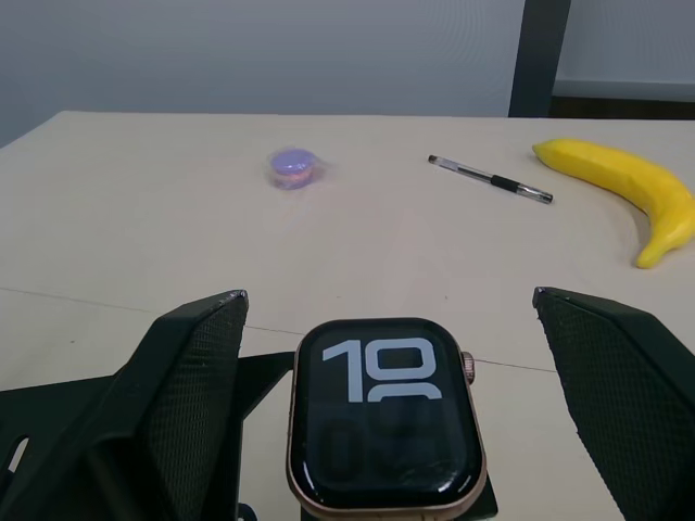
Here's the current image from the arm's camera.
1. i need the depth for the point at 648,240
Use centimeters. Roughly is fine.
Roughly 36 centimeters
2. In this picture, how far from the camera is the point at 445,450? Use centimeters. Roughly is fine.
Roughly 8 centimeters
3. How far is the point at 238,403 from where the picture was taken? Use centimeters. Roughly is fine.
Roughly 10 centimeters
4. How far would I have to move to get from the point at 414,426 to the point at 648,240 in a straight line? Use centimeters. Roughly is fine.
Roughly 37 centimeters
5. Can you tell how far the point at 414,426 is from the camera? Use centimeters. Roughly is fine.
Roughly 9 centimeters
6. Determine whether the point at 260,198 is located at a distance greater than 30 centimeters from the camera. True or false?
True
